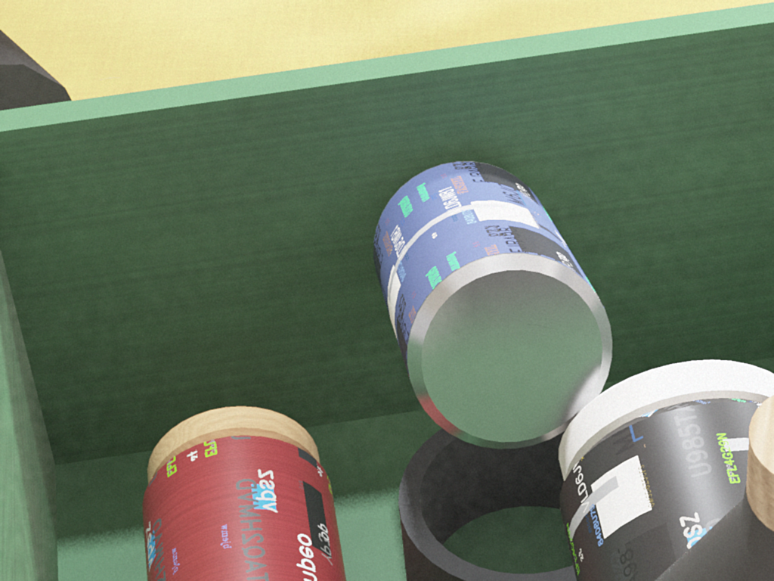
Checking: how far is the can at column 489, row 306 from my camera right now, in mm?
676 millimeters

Let me know whether the surface at column 424, row 164 is farther from the camera than 2000 millimeters.
No

When you look at this picture and think about how far things are from the camera, which would you say is nearer, the surface at column 458, row 302 or the surface at column 376, row 497?
The surface at column 458, row 302

For the log: distance between the jar at column 239, row 502 and the can at column 489, row 306, in mm?
130 millimeters

